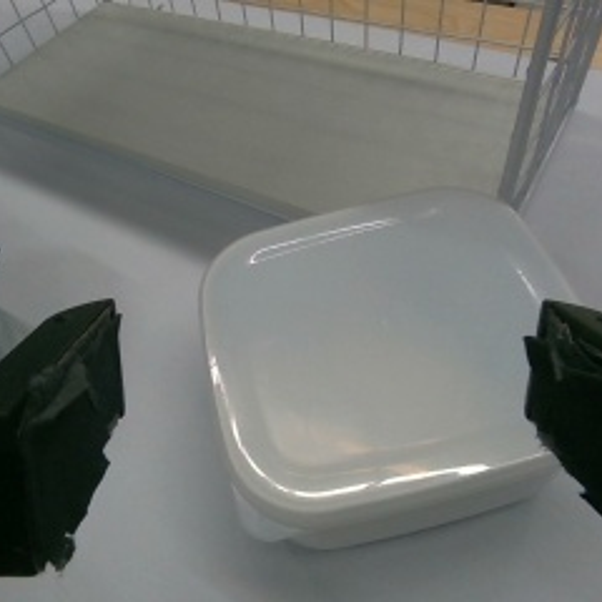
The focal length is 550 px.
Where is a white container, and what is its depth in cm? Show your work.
Pixel: (372, 302)
Opposite edges: (362, 206), (433, 524)
Apparent span = √((433 - 362)² + (524 - 206)²) = 326 px
Real span ≈ 12.0 cm
Distance from the camera = focal length · real span / apparent span = 550 · 12.0 / 326 = 20.2 cm
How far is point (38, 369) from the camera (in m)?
0.074
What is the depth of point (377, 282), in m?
0.195
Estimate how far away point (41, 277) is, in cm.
31.0
